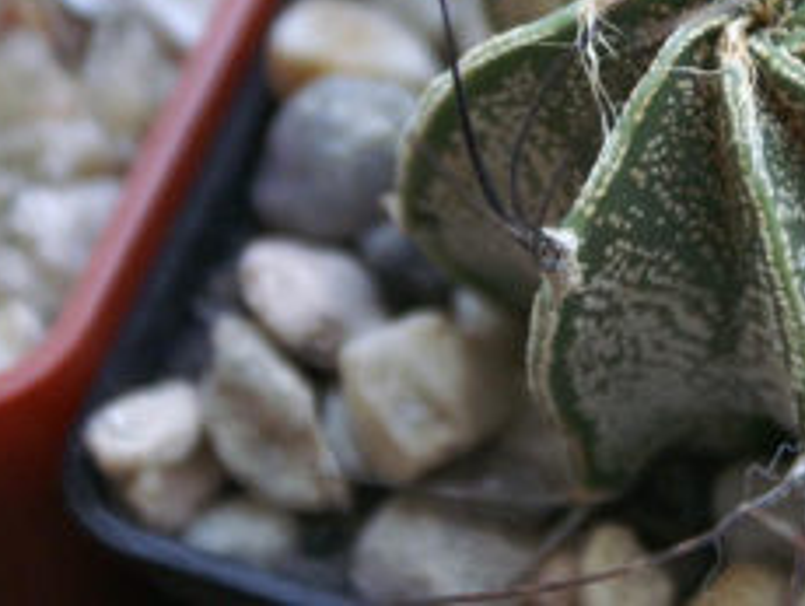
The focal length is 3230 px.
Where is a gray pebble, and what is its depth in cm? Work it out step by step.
Pixel: (330, 159)
Opposite edges: (285, 229), (383, 82)
Size in the image = √((383 − 285)² + (229 − 82)²) = 177 px
Real size ≈ 1.4 cm
Depth = focal length × real size / size in the image = 3230 × 1.4 / 177 = 25.5 cm
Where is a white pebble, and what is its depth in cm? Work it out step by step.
Pixel: (267, 422)
Opposite edges: (215, 324), (313, 506)
Size in the image = √((313 − 215)² + (506 − 324)²) = 207 px
Real size ≈ 1.6 cm
Depth = focal length × real size / size in the image = 3230 × 1.6 / 207 = 25.0 cm
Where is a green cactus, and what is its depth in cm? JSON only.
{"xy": [764, 138], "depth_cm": 21.2}
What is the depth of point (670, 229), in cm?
21.8
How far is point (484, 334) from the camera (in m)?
0.249
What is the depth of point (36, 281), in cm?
26.1
